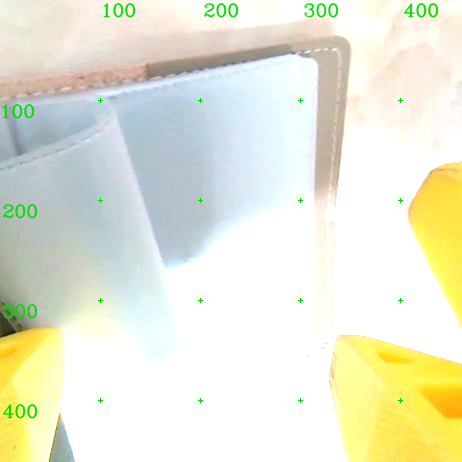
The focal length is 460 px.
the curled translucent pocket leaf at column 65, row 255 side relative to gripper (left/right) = Left
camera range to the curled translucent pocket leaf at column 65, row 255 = 9 centimeters
